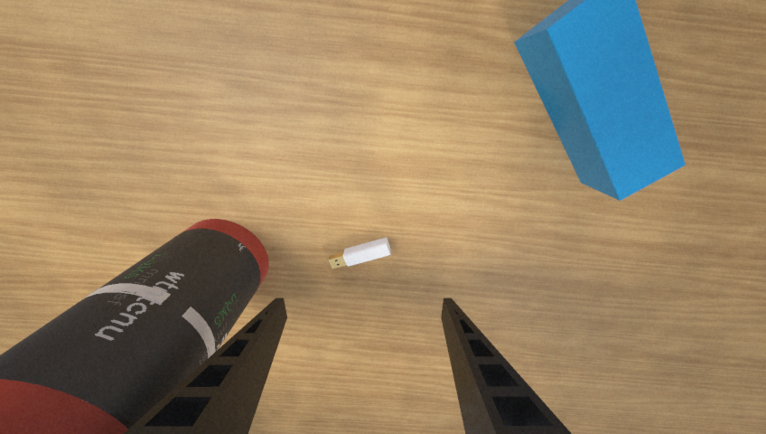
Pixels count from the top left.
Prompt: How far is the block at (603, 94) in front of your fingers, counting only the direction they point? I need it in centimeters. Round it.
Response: 2 centimeters

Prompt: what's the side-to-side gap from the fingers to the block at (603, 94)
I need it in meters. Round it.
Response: 0.11 meters to the right

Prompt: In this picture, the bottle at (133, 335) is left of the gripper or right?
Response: left

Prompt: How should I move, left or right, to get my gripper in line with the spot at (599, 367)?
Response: right

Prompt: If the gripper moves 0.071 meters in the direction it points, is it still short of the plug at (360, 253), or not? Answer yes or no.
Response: no

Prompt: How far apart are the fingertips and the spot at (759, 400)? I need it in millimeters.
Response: 415 millimeters

